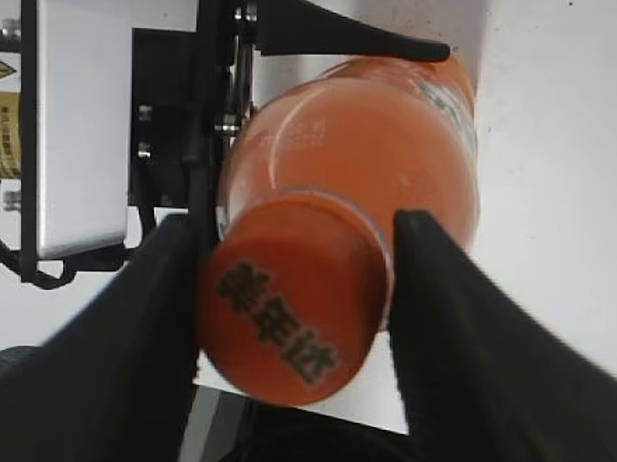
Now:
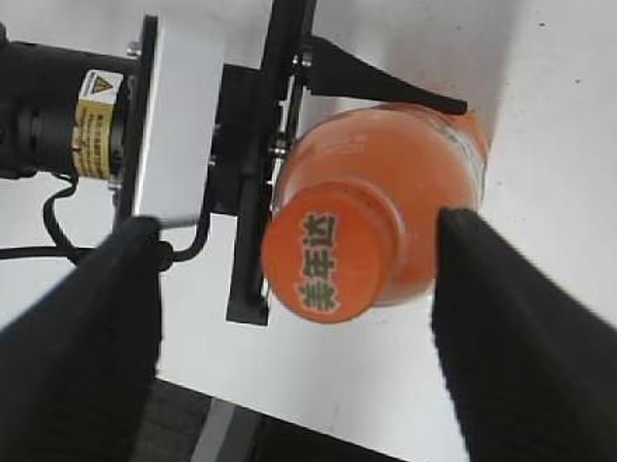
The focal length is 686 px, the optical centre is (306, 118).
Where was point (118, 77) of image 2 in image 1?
[19, 59]
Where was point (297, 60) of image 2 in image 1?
[241, 15]
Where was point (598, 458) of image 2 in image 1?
on the gripper
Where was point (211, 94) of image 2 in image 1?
[120, 79]
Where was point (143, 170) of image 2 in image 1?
[43, 185]
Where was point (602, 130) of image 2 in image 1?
[602, 57]
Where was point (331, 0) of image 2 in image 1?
out of view
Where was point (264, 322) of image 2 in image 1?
hidden
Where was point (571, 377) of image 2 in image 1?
on the gripper
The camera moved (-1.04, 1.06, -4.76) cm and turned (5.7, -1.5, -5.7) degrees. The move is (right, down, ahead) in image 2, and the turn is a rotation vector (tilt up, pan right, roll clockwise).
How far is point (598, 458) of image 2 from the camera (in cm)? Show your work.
Match in image 1: it moves with the camera, so can't triangulate
Depth ≈ 6.0 cm
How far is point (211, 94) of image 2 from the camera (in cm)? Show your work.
Match in image 1: (120, 79)
Lens distortion: small
Corrected for the turn = (120, 79) rotated by (-5.7, 1.5, 5.7) degrees = (141, 130)
Parallax in x = 141 - 211 = -70 px
Pixels from centre = 141 - 306 = -165 px
Depth = (focal length · move right - pixels from centre · move ahead) / parallax = (686 · (-1.04) - (-165) · (-4.76)) / (-70) = (-713.44 - 785.4) / (-70) = -1498.84 / (-70) = 21.4 cm
